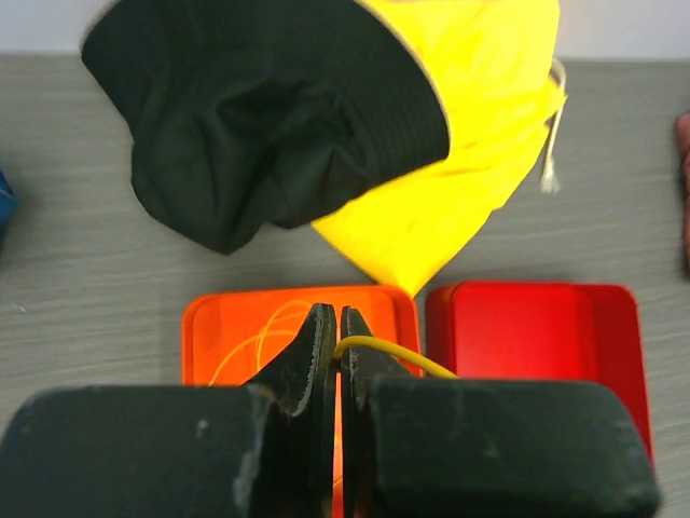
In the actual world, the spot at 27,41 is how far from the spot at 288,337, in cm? 33.7 centimetres
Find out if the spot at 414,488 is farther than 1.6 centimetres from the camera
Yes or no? Yes
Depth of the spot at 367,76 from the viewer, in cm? 30.9 centimetres
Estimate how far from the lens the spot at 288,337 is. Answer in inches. 14.7 inches
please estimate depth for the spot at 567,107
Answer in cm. 46.8 centimetres
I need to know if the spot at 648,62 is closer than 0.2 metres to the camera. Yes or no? No
